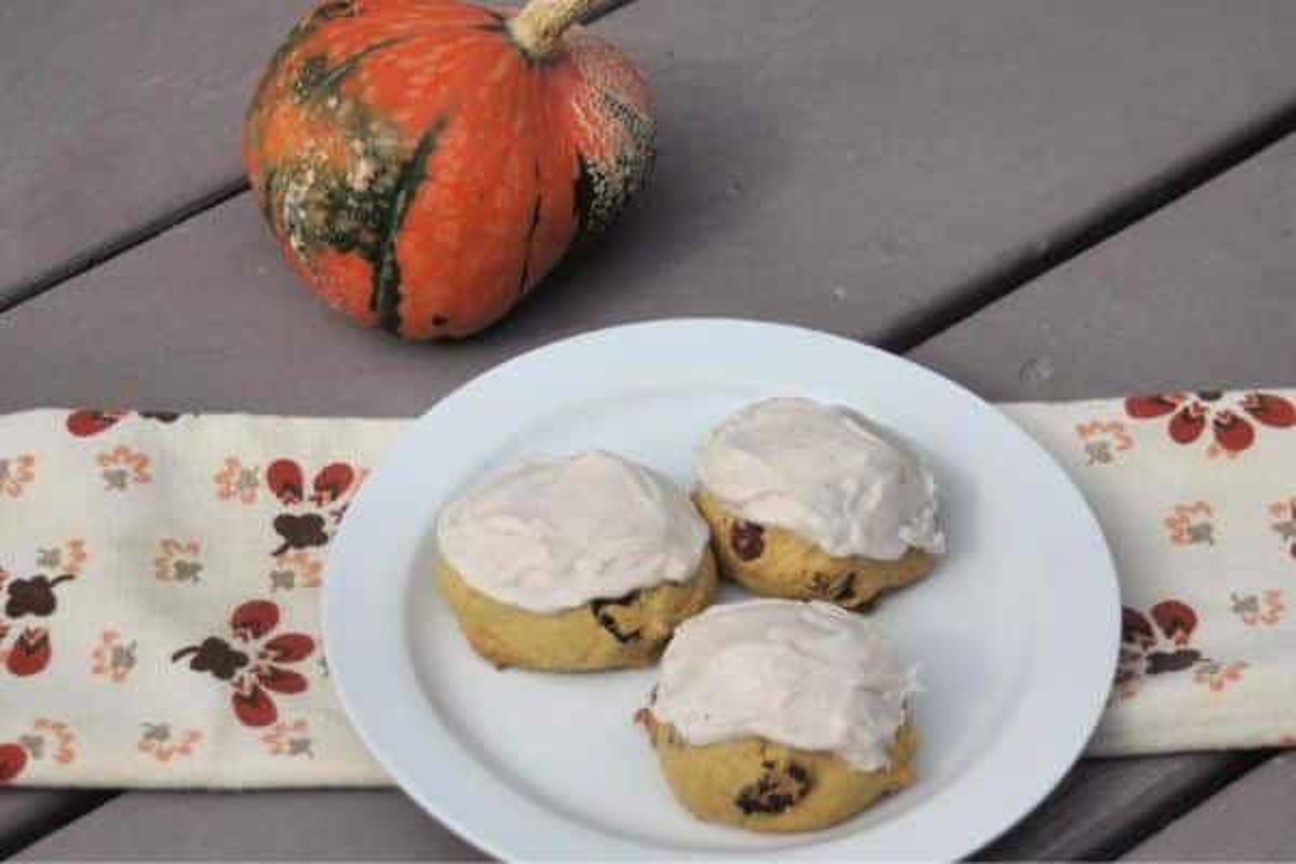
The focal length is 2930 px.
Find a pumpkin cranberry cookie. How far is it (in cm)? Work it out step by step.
Position in the image: (573, 564)
Opposite edges: (439, 573), (711, 556)
Span in pixels = √((711 - 439)² + (573 - 556)²) = 273 px
Physical span ≈ 7.1 cm
Distance from the camera = focal length · physical span / span in pixels = 2930 · 7.1 / 273 = 76.2 cm
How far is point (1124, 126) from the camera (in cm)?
98.8
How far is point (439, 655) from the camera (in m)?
0.779
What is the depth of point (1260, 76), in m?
1.006
